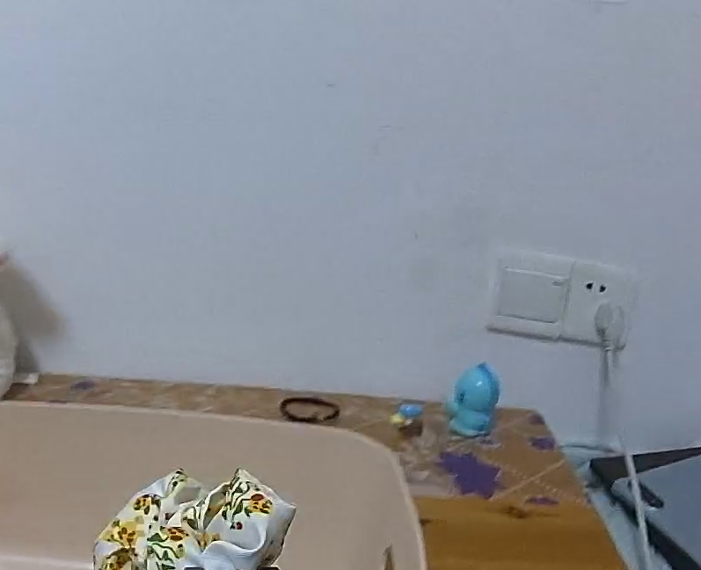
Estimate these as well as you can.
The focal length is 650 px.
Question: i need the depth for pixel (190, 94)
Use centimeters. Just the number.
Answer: 61.6

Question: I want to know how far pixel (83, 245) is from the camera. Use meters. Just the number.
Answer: 0.645

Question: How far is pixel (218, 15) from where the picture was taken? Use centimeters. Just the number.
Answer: 59.8

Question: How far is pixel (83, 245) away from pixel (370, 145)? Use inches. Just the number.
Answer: 12.2

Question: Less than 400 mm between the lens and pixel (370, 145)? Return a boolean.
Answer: False

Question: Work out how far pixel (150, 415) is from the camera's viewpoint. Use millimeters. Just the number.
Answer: 357

